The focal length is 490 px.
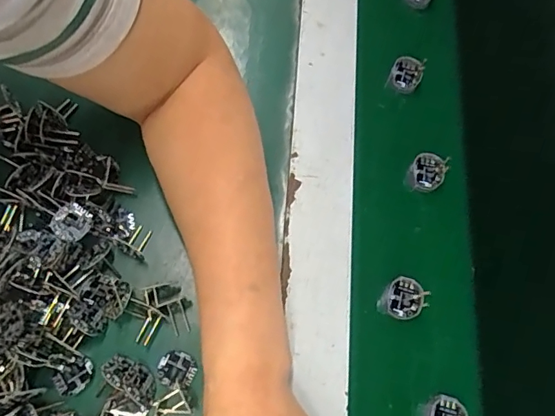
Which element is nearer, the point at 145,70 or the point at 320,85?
the point at 145,70

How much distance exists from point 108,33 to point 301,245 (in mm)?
184

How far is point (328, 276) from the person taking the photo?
337 mm

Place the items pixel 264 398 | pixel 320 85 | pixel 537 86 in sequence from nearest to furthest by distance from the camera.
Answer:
pixel 264 398 → pixel 320 85 → pixel 537 86

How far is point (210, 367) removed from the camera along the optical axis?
0.886ft

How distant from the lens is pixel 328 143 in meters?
0.377

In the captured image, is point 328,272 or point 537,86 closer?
point 328,272

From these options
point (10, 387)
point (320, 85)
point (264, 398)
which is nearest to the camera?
point (264, 398)

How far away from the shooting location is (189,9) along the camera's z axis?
1.011 feet

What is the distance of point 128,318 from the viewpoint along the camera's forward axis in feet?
1.056

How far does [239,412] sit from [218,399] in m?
0.013

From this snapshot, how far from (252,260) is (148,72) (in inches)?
5.34

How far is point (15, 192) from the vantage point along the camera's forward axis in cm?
32.6

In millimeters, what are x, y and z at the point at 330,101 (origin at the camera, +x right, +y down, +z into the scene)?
(43, -87, 396)

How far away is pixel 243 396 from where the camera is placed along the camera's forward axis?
260mm

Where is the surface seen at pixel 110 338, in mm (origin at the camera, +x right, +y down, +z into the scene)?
(-109, 85, 318)

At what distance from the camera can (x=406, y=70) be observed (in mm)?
415

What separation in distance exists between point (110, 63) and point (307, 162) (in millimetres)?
154

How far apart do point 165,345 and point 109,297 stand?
48 millimetres

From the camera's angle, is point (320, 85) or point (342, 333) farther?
point (320, 85)

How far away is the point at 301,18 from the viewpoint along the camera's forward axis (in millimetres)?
422

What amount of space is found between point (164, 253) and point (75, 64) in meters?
0.138

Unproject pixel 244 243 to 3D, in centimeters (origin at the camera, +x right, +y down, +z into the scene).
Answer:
(-1.9, 2.1, 28.5)
